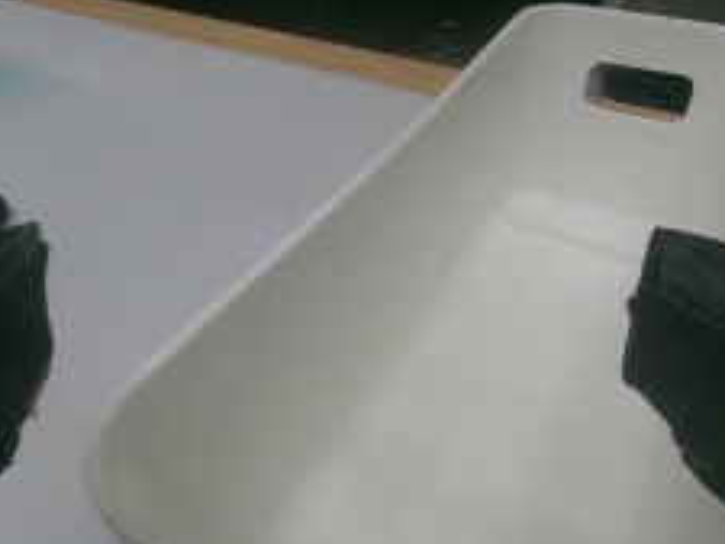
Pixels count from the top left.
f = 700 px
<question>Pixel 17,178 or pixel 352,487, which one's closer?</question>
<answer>Pixel 352,487</answer>
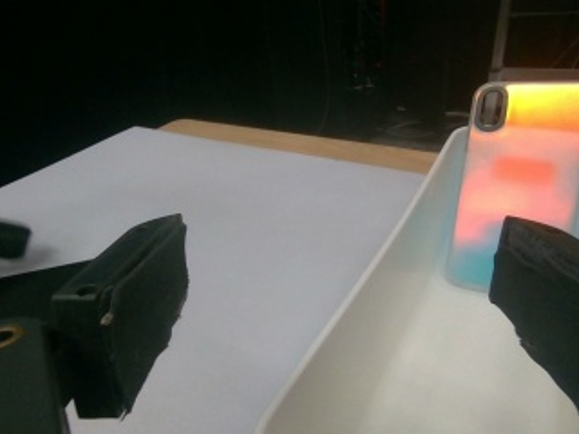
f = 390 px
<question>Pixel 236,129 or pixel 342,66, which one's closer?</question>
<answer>Pixel 236,129</answer>
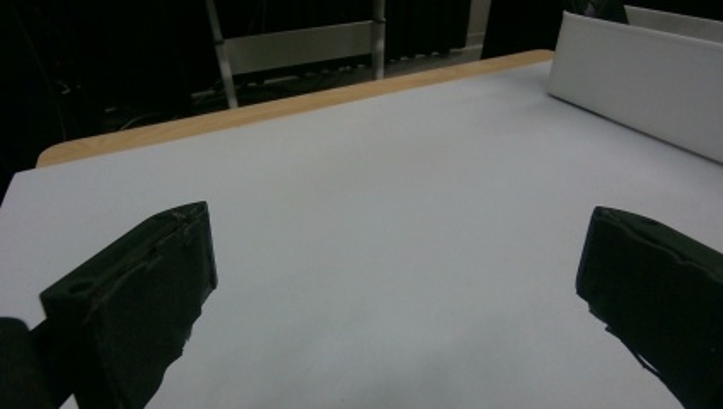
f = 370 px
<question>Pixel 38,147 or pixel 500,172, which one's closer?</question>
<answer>Pixel 500,172</answer>
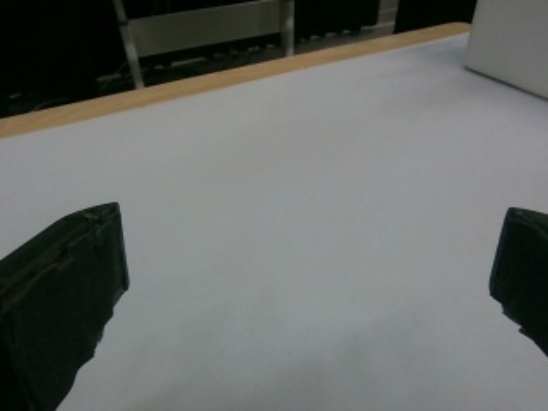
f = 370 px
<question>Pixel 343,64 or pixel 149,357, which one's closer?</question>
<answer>Pixel 149,357</answer>
